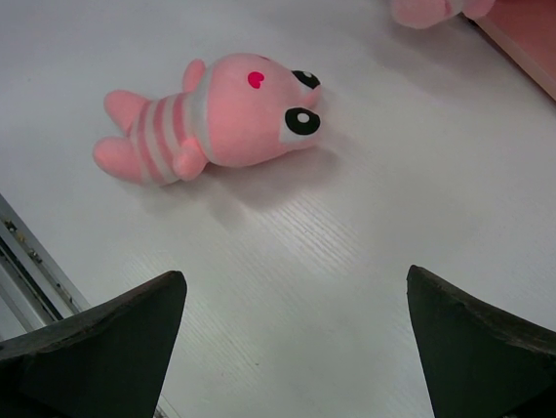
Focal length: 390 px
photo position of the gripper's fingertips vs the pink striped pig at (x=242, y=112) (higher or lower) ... lower
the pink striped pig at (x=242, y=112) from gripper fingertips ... 18.8 cm
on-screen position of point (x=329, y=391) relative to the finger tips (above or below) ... below
